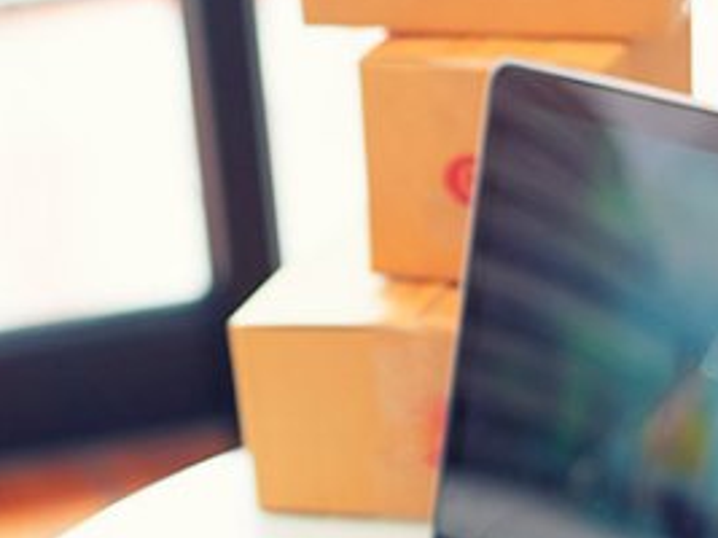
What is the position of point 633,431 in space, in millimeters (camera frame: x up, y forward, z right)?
(-80, 1212, 134)

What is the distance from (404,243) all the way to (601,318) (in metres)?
0.28

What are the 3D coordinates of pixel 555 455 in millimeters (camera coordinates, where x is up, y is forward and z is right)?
(-95, 1248, 99)

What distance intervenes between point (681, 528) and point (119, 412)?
1.62m

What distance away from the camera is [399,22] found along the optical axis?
1.51 meters

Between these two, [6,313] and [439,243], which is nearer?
[439,243]

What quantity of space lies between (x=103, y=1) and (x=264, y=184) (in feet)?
1.18

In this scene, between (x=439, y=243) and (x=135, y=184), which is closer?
(x=439, y=243)

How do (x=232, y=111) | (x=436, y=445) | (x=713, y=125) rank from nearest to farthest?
1. (x=713, y=125)
2. (x=436, y=445)
3. (x=232, y=111)

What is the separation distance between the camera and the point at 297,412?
1.43 meters

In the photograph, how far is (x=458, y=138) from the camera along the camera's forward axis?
145 centimetres

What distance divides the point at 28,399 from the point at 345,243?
1226mm

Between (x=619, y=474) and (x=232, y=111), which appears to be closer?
(x=619, y=474)

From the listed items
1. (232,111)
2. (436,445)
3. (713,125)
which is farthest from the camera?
(232,111)

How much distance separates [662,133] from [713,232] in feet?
0.20

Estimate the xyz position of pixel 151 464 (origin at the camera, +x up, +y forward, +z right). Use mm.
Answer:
(-217, 2714, -230)

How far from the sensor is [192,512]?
1.42 m

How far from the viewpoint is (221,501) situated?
1.44 m

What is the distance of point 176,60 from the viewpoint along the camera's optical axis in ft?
8.83

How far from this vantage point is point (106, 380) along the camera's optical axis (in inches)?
107

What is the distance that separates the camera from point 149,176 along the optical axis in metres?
2.99

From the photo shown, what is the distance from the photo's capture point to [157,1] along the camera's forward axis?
2.87 metres

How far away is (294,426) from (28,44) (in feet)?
5.53
